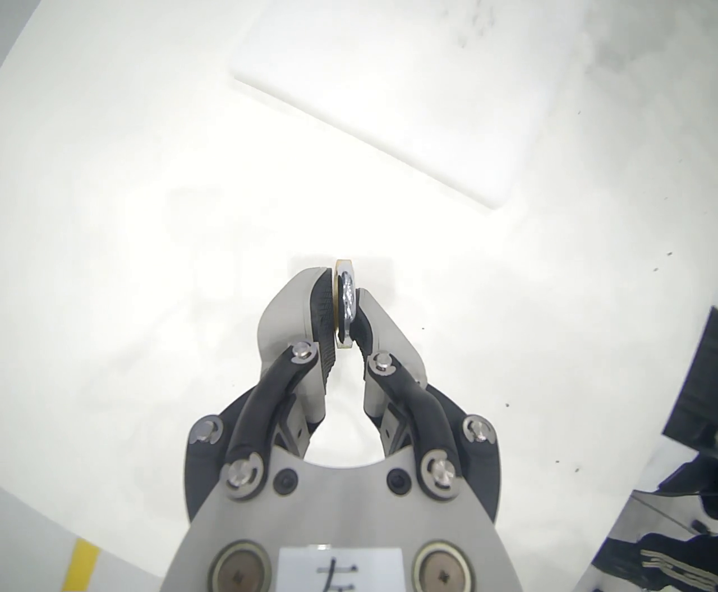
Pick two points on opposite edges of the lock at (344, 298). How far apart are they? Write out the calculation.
Physical size ≈ 3.6 cm
Endpoints: (344, 259), (344, 348)
Size in pixels = 348 - 259 = 89 px
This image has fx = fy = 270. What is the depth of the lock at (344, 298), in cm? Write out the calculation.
Depth = focal length · physical size / size in pixels = 270 · 3.6 / 89 = 10.9 cm
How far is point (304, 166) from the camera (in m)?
0.172
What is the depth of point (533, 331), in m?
0.189
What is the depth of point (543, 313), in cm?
18.9
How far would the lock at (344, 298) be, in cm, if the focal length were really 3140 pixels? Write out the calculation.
Depth = focal length · physical size / size in pixels = 3140 · 3.6 / 89 = 127.0 cm
